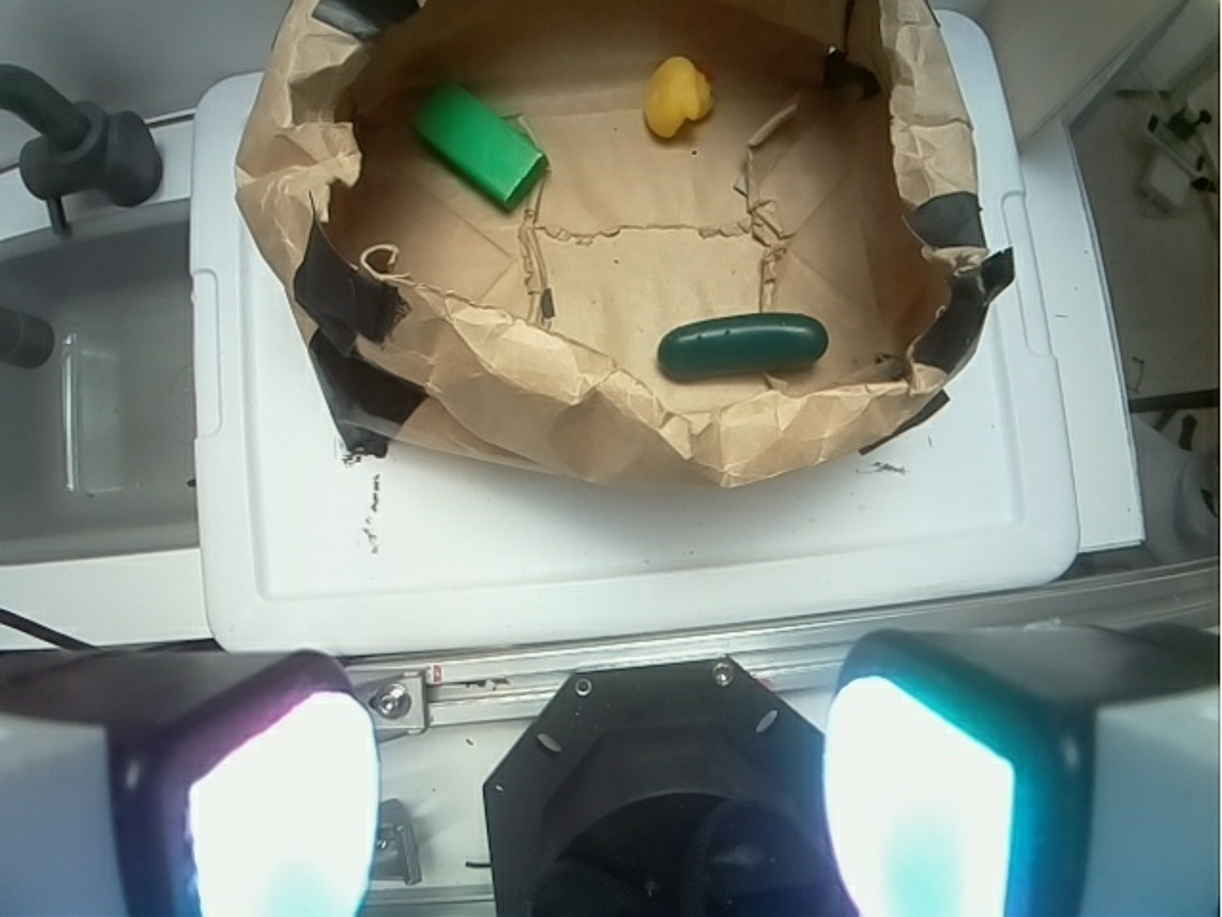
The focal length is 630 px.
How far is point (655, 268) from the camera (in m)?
0.296
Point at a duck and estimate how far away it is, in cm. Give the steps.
Pixel: (674, 96)
Edges: (646, 114), (703, 76)
Size in the image = √((703 − 646)² + (114 − 76)²) = 69 px
Physical size ≈ 3.1 cm
Depth = focal length × physical size ÷ size in the image = 630 × 3.1 ÷ 69 = 28.3 cm
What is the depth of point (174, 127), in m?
0.314
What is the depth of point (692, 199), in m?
0.300
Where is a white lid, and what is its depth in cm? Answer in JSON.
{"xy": [632, 533], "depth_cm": 28.8}
